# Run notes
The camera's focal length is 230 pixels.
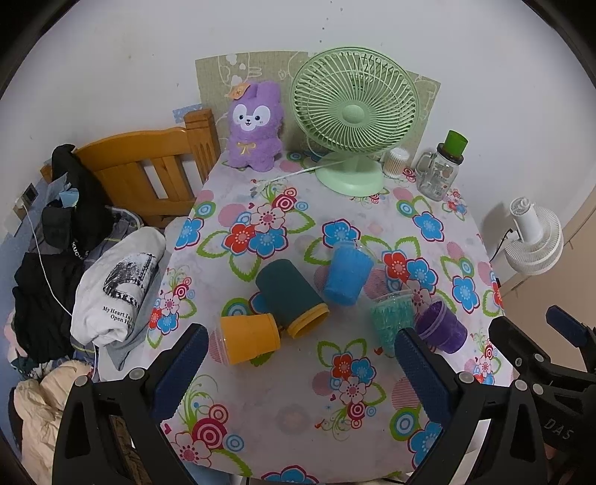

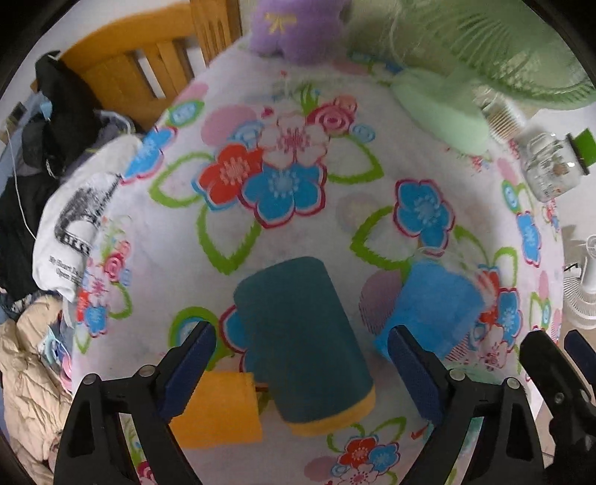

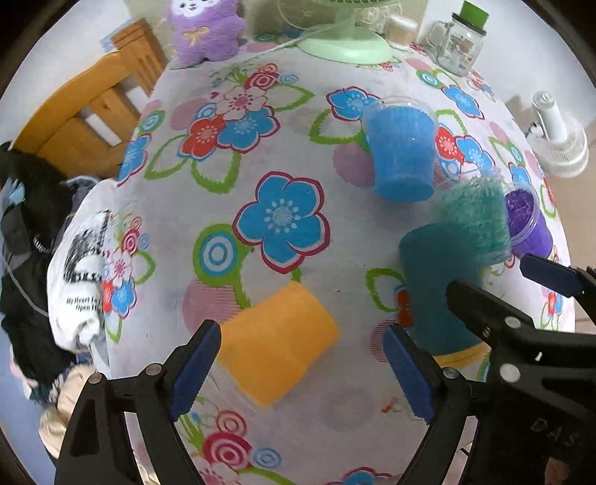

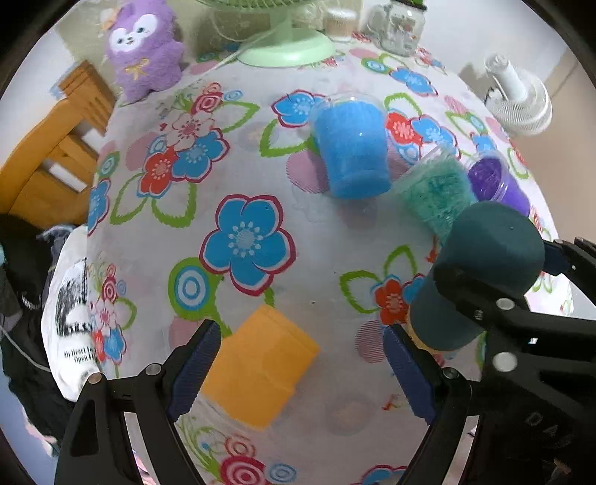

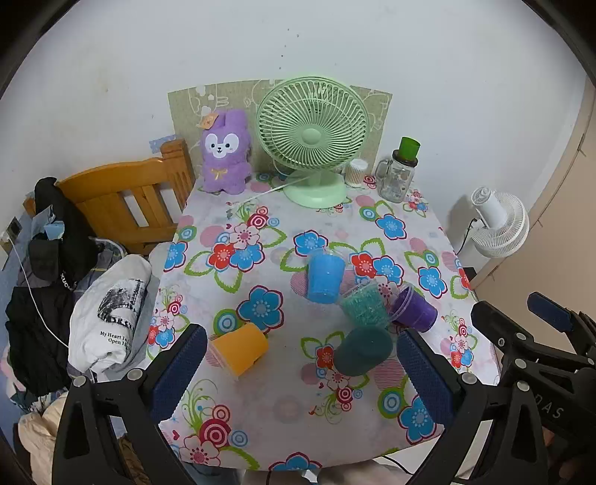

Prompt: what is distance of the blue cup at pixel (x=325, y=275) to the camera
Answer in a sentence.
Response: Seen from the camera, the blue cup at pixel (x=325, y=275) lies at a depth of 38.3 centimetres.

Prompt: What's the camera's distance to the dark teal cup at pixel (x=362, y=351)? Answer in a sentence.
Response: The z-distance from the camera to the dark teal cup at pixel (x=362, y=351) is 26.0 centimetres.

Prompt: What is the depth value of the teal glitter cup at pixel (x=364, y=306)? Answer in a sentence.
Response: Seen from the camera, the teal glitter cup at pixel (x=364, y=306) lies at a depth of 35.2 centimetres.

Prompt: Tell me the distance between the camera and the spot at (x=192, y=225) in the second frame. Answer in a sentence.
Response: The distance from the camera to the spot at (x=192, y=225) in the second frame comes out to 18.3 centimetres.

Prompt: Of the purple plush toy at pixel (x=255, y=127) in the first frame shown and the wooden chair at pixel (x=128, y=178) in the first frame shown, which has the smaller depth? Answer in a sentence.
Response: Looking at the purple plush toy at pixel (x=255, y=127) in the first frame shown and the wooden chair at pixel (x=128, y=178) in the first frame shown, what sits nearer the lens is the purple plush toy.

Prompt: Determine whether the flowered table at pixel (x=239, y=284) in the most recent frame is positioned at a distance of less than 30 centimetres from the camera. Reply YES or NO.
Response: NO

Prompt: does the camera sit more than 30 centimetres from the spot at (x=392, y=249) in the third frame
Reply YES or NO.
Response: NO

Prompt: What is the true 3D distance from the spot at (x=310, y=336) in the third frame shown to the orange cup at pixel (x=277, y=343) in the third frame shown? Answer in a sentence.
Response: The distance separating the spot at (x=310, y=336) in the third frame shown and the orange cup at pixel (x=277, y=343) in the third frame shown is roughly 2.2 centimetres.

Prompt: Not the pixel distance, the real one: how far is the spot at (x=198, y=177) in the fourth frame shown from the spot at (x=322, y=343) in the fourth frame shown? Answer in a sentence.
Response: The estimated distance from the spot at (x=322, y=343) in the fourth frame shown to the spot at (x=198, y=177) in the fourth frame shown is 20.6 centimetres.

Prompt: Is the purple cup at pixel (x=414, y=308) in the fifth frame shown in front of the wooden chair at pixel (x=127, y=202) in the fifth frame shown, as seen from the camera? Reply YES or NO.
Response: YES

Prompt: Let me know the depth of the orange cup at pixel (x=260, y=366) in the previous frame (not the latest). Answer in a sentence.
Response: Relative to the camera, the orange cup at pixel (x=260, y=366) in the previous frame (not the latest) sits at a depth of 12.4 centimetres.

